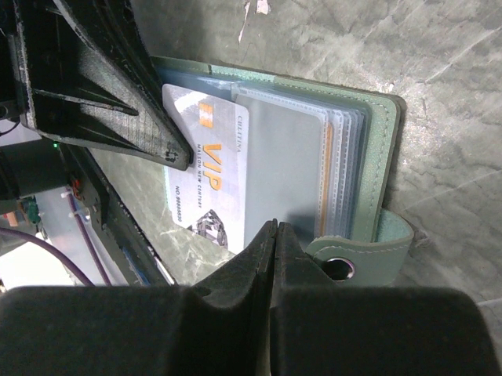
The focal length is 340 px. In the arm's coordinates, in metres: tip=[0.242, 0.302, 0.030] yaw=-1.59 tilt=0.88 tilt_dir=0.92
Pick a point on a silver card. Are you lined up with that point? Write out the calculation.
Silver card: at (207, 160)
Spot straight below the gripper: (306, 215)
Error right in the image: about -0.053 m
Error up in the image: about 0.019 m
Image right, in the arm's axes = (cos(yaw), sin(yaw)) = (cos(-1.59), sin(-1.59)) = (-0.019, -1.000)
Image up, in the arm's axes = (-sin(yaw), cos(yaw)) = (1.000, -0.019)
Move = error right * image right + error up * image up = -0.053 * (-0.019, -1.000) + 0.019 * (1.000, -0.019) = (0.020, 0.053) m
Target = tip + move = (0.242, 0.302) + (0.020, 0.053) = (0.262, 0.355) m
Length of the move = sqrt(0.020^2 + 0.053^2) = 0.057 m
Lined up (within 0.02 m)? 0.057 >= 0.02, so no
